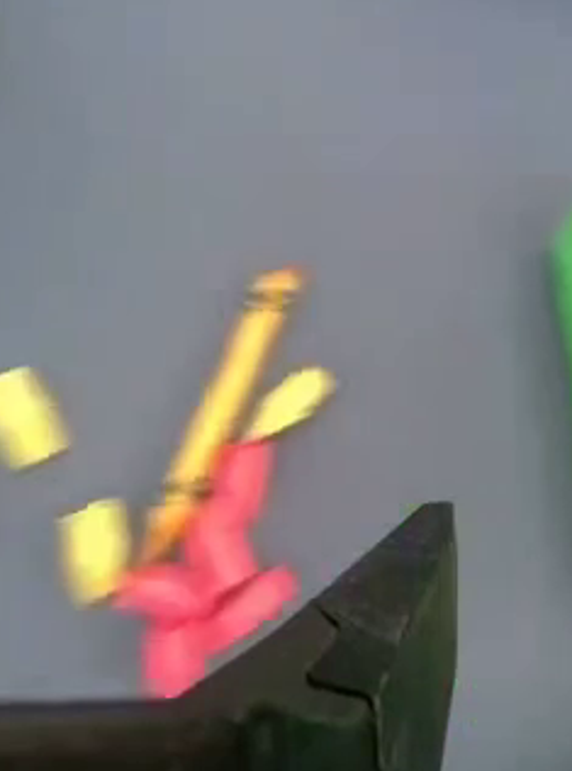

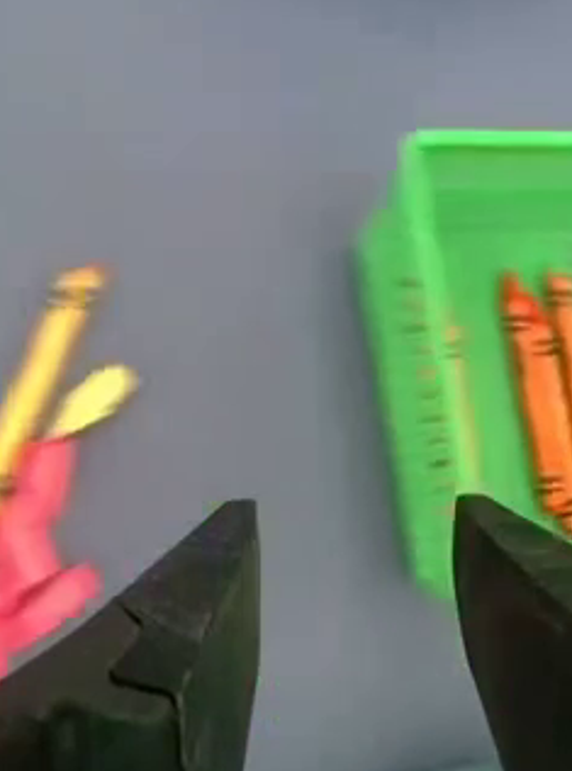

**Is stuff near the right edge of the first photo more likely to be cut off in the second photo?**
no

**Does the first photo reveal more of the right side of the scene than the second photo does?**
no

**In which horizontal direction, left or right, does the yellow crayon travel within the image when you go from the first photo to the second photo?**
left

